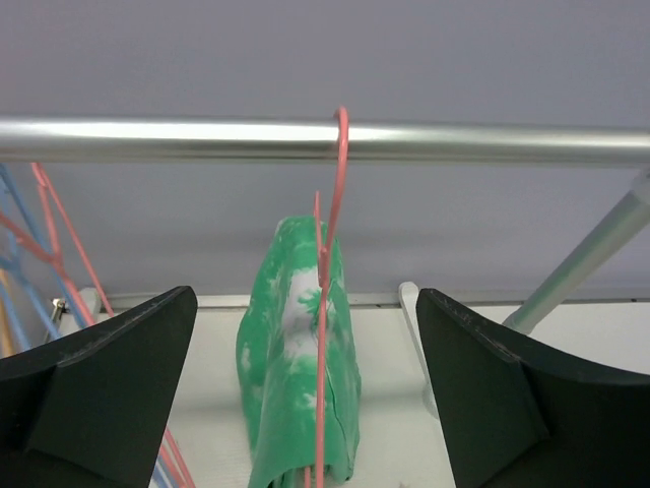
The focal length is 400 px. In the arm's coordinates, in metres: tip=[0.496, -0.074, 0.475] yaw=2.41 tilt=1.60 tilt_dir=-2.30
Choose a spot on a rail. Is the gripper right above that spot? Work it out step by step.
Rail: at (153, 140)
Spot straight below the gripper: (287, 434)
Error right in the image ~ -0.071 m
Error up in the image ~ 0.065 m
Image right, in the arm's axes = (cos(yaw), sin(yaw)) = (cos(2.41), sin(2.41)) = (-0.744, 0.668)
Image up, in the arm's axes = (-sin(yaw), cos(yaw)) = (-0.668, -0.744)
Move = error right * image right + error up * image up = -0.071 * (-0.744, 0.668) + 0.065 * (-0.668, -0.744) = (0.009, -0.096) m
Target = tip + move = (0.496, -0.074) + (0.009, -0.096) = (0.505, -0.170) m
Length of the move = sqrt(0.009**2 + (-0.096)**2) = 0.096 m
Lined up (within 0.02 m)? 0.096 >= 0.02, so no
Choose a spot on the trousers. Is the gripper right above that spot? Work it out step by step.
Trousers: at (285, 377)
Spot straight below the gripper: (287, 434)
Error right in the image ~ -0.003 m
Error up in the image ~ 0.043 m
Image right, in the arm's axes = (cos(yaw), sin(yaw)) = (cos(2.41), sin(2.41)) = (-0.744, 0.668)
Image up, in the arm's axes = (-sin(yaw), cos(yaw)) = (-0.668, -0.744)
Move = error right * image right + error up * image up = -0.003 * (-0.744, 0.668) + 0.043 * (-0.668, -0.744) = (-0.026, -0.034) m
Target = tip + move = (0.496, -0.074) + (-0.026, -0.034) = (0.470, -0.108) m
Length of the move = sqrt((-0.026)**2 + (-0.034)**2) = 0.043 m
Lined up (within 0.02 m)? 0.043 >= 0.02, so no
